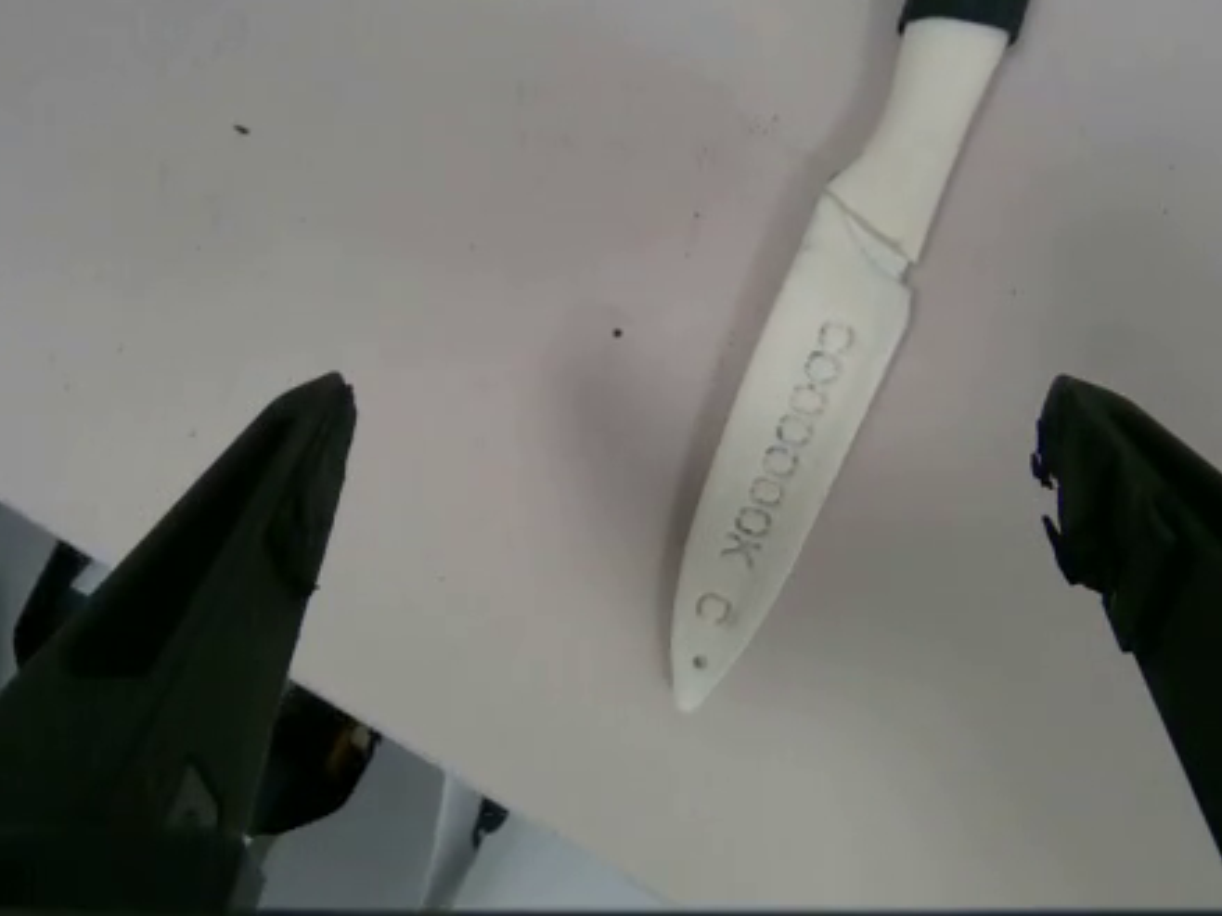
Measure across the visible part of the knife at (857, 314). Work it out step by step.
Physical size ≈ 2.7 cm
Endpoints: (784, 284), (907, 335)
Size in pixels = √((907 - 784)² + (335 - 284)²) = 133 px
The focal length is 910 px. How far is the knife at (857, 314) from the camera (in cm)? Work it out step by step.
Distance = focal length · physical size / size in pixels = 910 · 2.7 / 133 = 18.5 cm
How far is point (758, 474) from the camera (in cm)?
18.5
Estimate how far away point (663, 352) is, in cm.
18.3
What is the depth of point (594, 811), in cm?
19.6
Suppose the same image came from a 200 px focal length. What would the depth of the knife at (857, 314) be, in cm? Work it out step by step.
Distance = focal length · physical size / size in pixels = 200 · 2.7 / 133 = 4.1 cm
